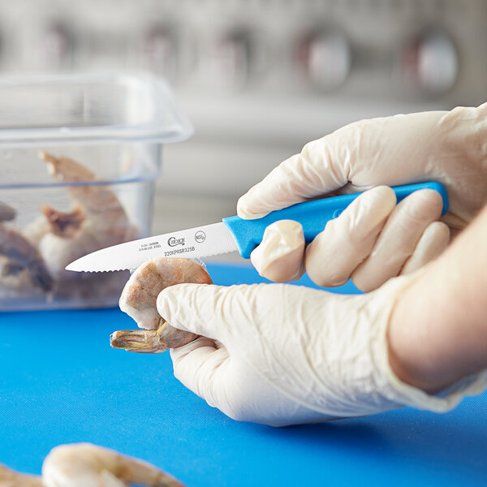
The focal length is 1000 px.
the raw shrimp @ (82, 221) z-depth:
0.589m.
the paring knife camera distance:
0.490m.
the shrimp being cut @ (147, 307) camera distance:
0.472m.
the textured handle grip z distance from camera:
0.474m.
